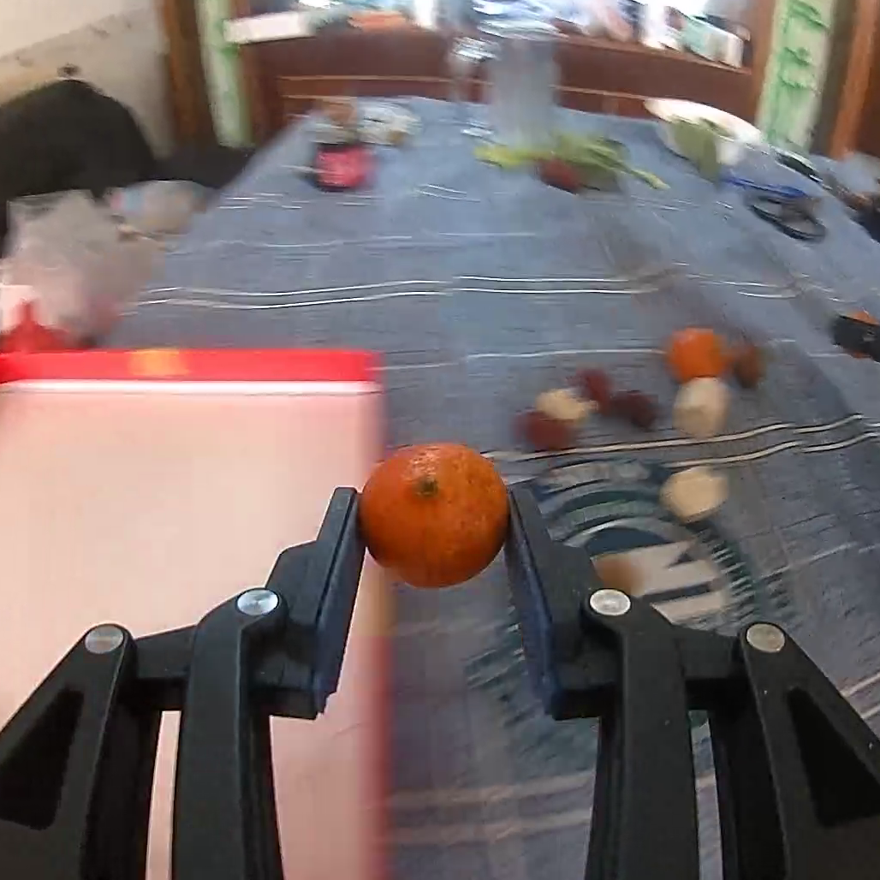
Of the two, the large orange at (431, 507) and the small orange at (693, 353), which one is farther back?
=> The small orange.
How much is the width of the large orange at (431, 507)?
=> That'd be about 31 mm.
